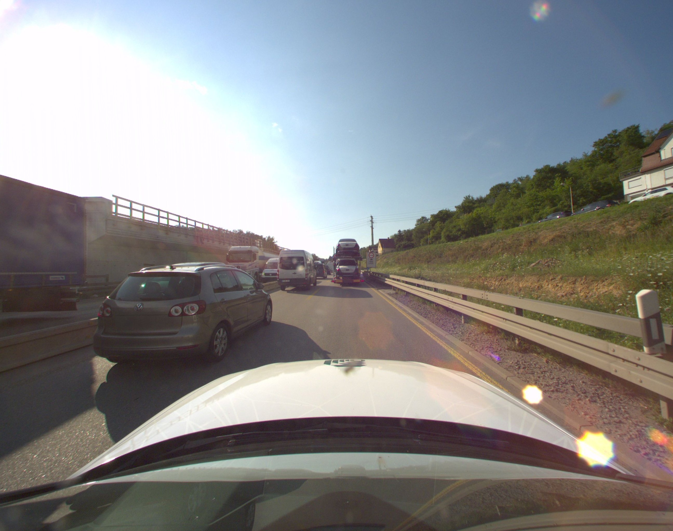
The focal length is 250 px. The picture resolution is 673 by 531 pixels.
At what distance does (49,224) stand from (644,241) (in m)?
30.7

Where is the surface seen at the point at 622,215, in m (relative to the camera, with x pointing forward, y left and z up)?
(23.25, -25.99, 4.46)

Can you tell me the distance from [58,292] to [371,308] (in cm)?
993

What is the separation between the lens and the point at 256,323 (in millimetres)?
5875

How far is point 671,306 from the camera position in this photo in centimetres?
532

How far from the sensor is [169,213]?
896 inches

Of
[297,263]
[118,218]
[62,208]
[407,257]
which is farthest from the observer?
[407,257]

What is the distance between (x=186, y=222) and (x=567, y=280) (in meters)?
29.0

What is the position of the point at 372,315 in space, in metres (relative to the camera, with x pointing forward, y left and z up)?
(7.64, -0.97, -1.55)

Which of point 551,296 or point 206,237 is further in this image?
point 206,237

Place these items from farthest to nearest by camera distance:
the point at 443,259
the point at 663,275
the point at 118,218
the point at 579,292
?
the point at 443,259, the point at 118,218, the point at 579,292, the point at 663,275

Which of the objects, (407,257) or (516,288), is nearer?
(516,288)

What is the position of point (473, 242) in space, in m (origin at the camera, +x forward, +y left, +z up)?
(42.92, -22.52, 3.72)

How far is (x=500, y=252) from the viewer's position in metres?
32.9

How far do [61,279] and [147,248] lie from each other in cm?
1579

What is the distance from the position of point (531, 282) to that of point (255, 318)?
12.3m

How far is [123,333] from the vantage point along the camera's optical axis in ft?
9.79

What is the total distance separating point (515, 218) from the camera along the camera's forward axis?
6138 centimetres

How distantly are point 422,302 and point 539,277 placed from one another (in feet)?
20.7

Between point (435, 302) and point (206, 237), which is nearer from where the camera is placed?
point (435, 302)

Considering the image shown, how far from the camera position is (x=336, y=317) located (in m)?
7.55

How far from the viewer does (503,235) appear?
38.2m

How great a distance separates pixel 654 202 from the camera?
22666mm
